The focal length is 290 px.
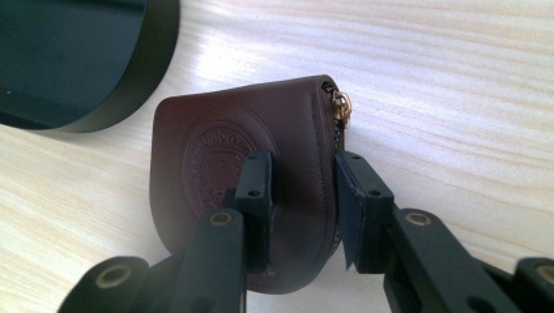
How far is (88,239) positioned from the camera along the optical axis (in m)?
0.191

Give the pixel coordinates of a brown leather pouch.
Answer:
[238,161]

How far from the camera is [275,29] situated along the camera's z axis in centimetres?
16.3

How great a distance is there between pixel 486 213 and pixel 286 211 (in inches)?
4.32

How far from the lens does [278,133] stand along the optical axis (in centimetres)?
10.4

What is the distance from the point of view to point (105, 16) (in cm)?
18.3

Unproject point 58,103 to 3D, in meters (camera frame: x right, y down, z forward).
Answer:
(-0.150, -0.036, 0.194)

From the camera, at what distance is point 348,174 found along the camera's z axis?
0.086 metres

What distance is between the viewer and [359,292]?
6.12 inches

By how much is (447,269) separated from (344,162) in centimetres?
4.6

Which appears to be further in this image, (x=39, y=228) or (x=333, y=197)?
(x=39, y=228)

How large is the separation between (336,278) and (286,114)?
0.105 meters

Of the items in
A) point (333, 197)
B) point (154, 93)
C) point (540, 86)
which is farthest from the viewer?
point (154, 93)

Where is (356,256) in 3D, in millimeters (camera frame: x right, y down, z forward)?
(22, 28, 78)

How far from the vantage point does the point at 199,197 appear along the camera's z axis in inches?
5.13

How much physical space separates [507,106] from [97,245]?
25.5 centimetres

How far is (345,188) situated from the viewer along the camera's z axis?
8.6cm

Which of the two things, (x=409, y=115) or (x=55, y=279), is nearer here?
(x=409, y=115)
